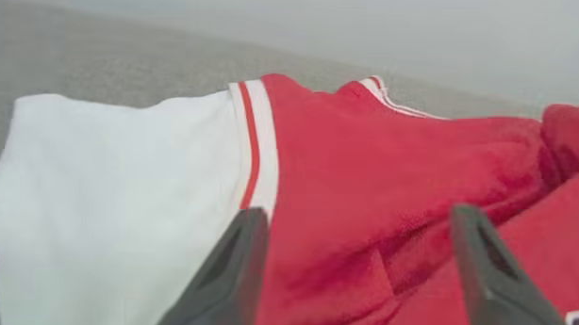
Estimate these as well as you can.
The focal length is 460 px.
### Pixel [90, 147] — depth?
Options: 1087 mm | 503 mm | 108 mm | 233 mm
233 mm

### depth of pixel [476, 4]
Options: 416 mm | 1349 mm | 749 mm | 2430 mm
416 mm

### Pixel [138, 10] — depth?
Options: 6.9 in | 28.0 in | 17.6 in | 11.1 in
17.6 in

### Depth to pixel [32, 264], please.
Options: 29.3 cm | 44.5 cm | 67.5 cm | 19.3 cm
19.3 cm

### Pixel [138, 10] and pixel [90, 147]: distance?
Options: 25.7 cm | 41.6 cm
25.7 cm

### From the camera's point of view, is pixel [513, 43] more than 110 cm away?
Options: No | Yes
No

